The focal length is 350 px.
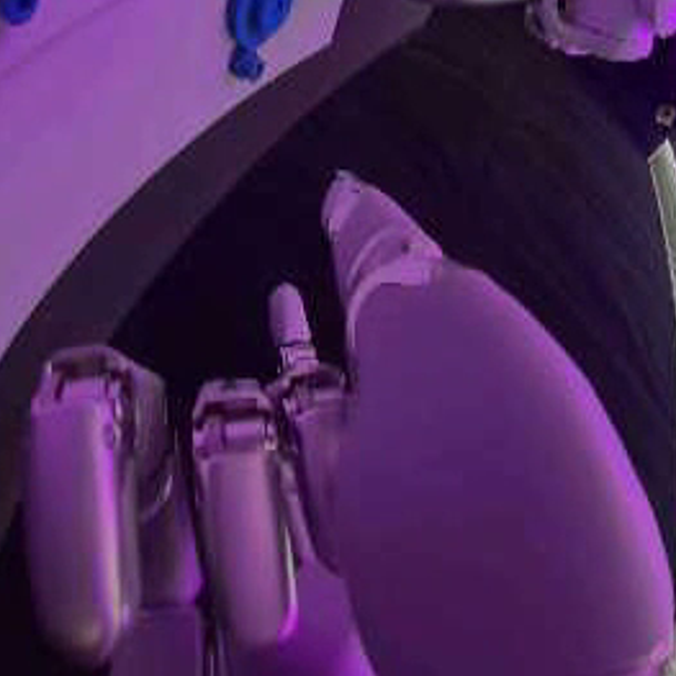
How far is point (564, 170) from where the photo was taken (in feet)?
3.993

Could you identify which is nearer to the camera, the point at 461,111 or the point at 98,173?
the point at 98,173

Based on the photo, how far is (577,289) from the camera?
3.239ft

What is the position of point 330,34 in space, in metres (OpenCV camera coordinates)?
(-0.017, -0.270, 0.332)

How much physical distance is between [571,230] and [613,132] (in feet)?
4.112

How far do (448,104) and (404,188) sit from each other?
0.470m

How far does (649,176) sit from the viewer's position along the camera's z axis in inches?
63.12

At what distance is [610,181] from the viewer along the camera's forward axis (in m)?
1.342

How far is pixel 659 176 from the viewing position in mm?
1589

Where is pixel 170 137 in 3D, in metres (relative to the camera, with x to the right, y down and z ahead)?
(-0.122, -0.113, 0.219)

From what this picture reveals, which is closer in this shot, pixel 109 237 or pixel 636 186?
pixel 109 237

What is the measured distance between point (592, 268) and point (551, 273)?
0.266 metres

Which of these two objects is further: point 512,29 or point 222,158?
point 512,29

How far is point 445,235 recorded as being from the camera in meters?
0.910

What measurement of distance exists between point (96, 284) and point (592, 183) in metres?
1.786

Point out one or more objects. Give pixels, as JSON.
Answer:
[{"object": "dark table", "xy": [124, 340]}]

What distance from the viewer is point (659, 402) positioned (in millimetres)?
922

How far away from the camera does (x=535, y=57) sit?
1.606m
